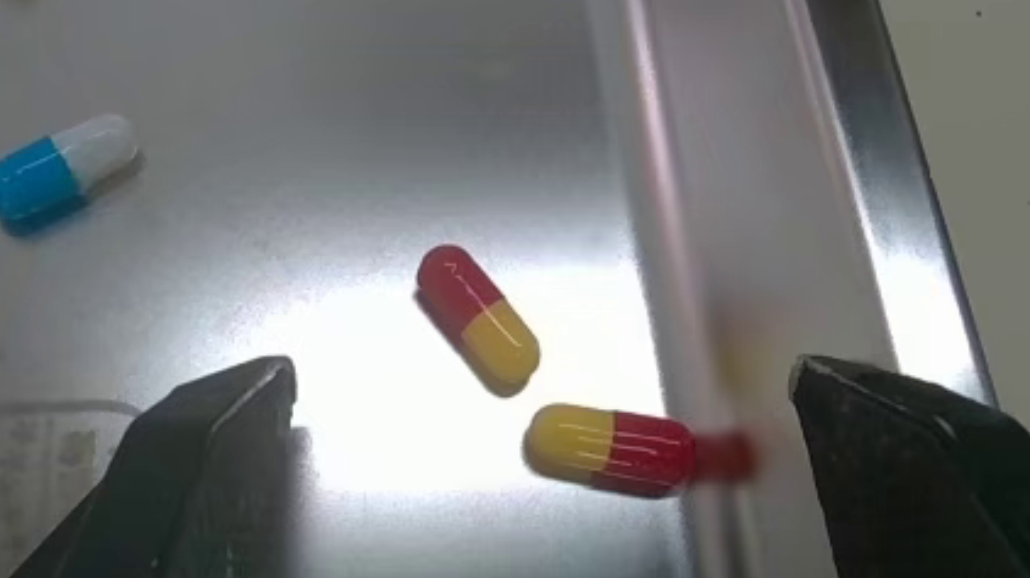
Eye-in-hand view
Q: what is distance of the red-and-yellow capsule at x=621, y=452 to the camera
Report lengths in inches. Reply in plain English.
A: The distance from the camera to the red-and-yellow capsule at x=621, y=452 is 4.4in.
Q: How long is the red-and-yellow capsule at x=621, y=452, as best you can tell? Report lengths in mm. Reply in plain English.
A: The longest measurement of the red-and-yellow capsule at x=621, y=452 is around 20mm.
